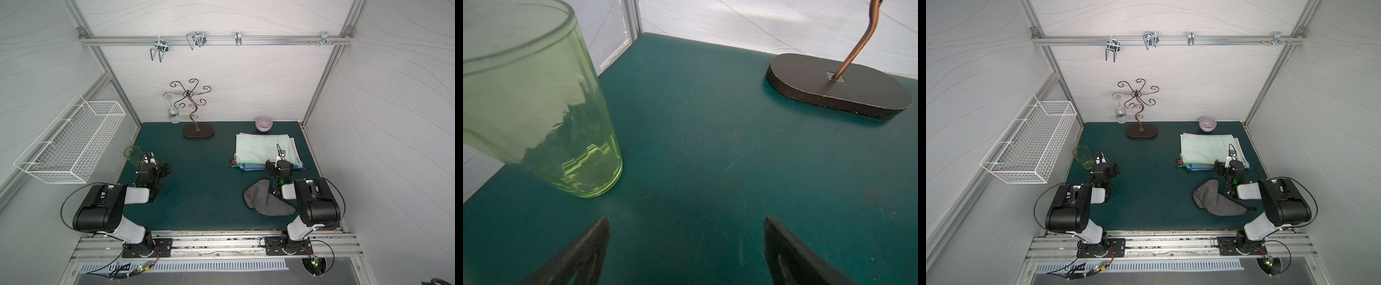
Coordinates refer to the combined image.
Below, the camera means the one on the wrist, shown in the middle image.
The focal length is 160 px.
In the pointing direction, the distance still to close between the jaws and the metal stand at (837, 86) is two hundred eight millimetres.
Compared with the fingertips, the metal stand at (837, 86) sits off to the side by two hundred forty-four millimetres to the right.
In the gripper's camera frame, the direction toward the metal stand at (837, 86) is up.
